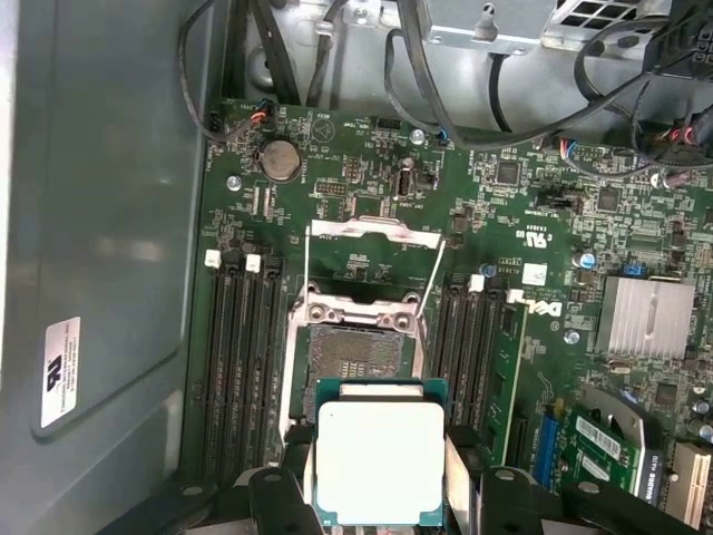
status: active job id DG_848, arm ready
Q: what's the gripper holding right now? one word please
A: cpu
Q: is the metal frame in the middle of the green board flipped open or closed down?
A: it's flipped open.
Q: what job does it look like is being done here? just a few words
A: installing or removing a processor
Q: Which one is more in the foreground, the spot at (x=150, y=202) or the spot seen at (x=354, y=357)?
A: The spot at (x=150, y=202).
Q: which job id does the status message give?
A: the job id is DG_848.
